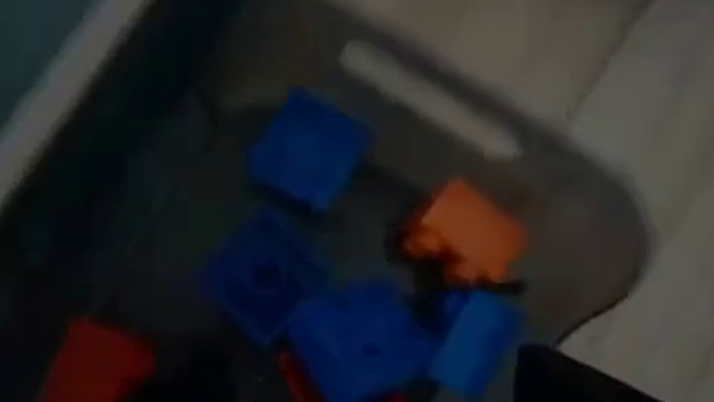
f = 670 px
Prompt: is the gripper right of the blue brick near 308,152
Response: yep

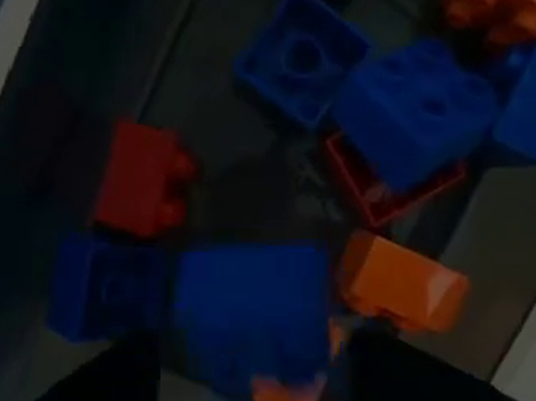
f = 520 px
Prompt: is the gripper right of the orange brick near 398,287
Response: nope

